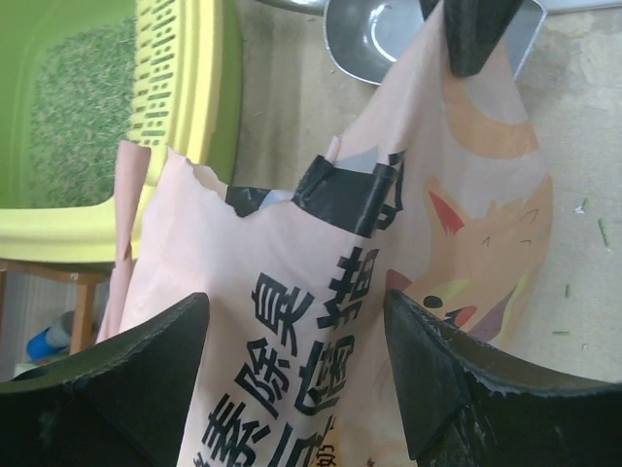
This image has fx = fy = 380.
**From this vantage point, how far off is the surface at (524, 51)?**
around 210 mm

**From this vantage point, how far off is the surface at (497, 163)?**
around 145 mm

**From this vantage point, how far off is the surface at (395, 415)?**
around 156 mm

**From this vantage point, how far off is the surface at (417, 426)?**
around 107 mm

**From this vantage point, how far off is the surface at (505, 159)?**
around 146 mm

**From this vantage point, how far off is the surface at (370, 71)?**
around 276 mm

